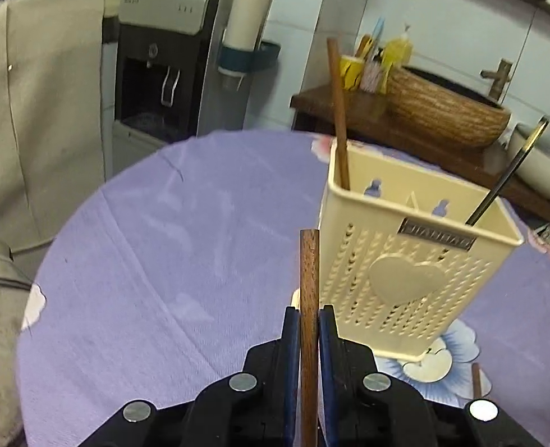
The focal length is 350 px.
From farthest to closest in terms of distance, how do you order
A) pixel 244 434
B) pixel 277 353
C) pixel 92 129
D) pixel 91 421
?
1. pixel 92 129
2. pixel 91 421
3. pixel 277 353
4. pixel 244 434

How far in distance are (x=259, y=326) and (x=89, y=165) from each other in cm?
91.6

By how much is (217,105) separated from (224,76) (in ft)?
0.33

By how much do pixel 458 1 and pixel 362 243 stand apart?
1181 millimetres

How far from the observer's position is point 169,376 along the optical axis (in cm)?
23.7

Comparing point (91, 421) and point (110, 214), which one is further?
point (110, 214)

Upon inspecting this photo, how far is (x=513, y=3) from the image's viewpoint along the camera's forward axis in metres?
0.78

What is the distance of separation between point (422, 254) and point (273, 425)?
0.563ft

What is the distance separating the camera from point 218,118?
3.038 feet

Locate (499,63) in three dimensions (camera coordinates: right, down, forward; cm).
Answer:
(76.5, -56.8, 91.9)

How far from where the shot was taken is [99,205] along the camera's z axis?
37.6 cm

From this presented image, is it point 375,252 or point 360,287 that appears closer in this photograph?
point 375,252

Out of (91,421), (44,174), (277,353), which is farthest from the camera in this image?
(44,174)

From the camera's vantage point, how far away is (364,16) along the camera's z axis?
1.07 m

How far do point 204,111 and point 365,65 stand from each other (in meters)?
0.57

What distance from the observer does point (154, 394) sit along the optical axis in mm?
222

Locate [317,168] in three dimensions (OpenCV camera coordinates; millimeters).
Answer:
(67, -87, 538)

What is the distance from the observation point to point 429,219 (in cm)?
19.0

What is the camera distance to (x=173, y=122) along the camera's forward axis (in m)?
0.88

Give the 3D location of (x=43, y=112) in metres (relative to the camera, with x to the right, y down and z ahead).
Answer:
(-0.615, -0.287, 0.721)

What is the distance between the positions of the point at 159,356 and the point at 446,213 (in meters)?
0.26

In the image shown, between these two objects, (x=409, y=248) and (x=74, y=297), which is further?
(x=74, y=297)

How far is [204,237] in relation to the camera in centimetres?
36.6
